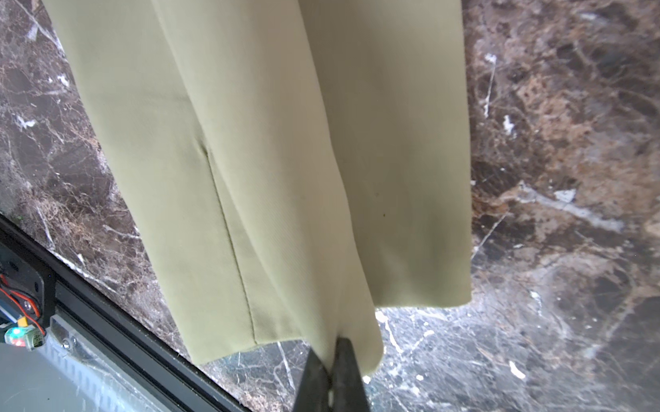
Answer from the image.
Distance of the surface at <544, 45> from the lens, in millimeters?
107mm
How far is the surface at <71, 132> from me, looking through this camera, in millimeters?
216mm
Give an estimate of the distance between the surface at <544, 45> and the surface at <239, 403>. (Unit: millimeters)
285mm
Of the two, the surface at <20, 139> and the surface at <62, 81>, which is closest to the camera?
The surface at <62, 81>
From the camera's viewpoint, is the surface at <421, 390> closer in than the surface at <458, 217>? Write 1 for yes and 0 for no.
0
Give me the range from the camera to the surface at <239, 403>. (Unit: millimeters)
217mm
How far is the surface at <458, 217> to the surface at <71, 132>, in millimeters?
289mm
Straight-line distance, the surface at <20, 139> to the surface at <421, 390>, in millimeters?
375mm
